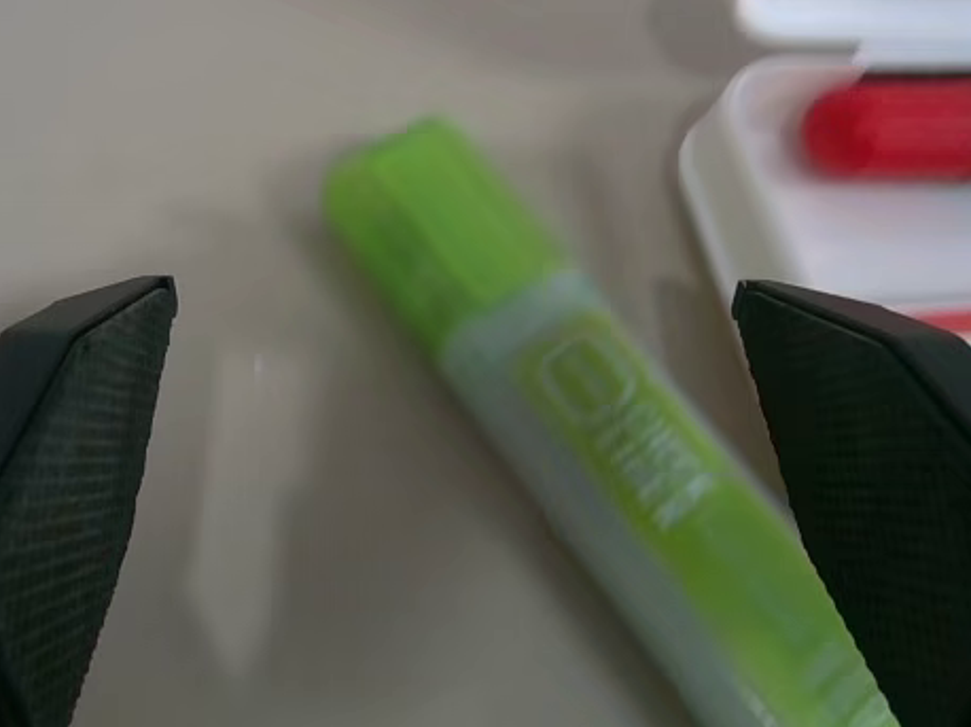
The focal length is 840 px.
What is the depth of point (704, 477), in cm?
11.2
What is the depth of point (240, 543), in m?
0.112
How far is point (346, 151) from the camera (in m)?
0.144
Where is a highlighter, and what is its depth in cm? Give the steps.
Pixel: (579, 405)
Opposite edges: (544, 510), (689, 402)
Size in the image = sqrt((689 - 544)^2 + (510 - 402)^2) = 181 px
True size: about 2.5 cm
Distance from the camera = focal length * true size / size in the image = 840 * 2.5 / 181 = 11.6 cm
